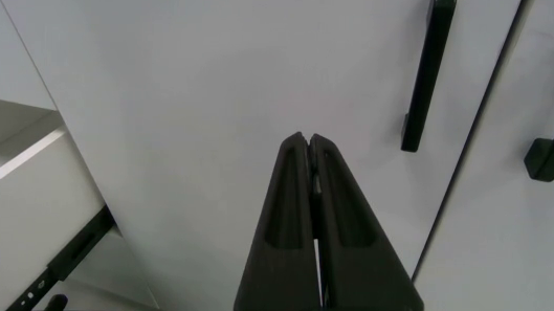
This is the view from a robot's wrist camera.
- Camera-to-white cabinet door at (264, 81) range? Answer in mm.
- Along the camera's viewing axis, the white cabinet door at (264, 81) is 237 millimetres out.
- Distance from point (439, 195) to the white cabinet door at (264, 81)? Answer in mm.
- The straight-line distance between the white cabinet door at (264, 81) and point (439, 195) is 150 millimetres.
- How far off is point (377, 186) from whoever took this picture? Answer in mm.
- In camera coordinates, point (377, 186) has a depth of 259 millimetres.
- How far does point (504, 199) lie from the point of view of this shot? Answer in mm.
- The camera sees point (504, 199) at a depth of 232 millimetres.
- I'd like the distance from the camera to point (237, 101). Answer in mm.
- From the lens, point (237, 101) is about 257 millimetres away.
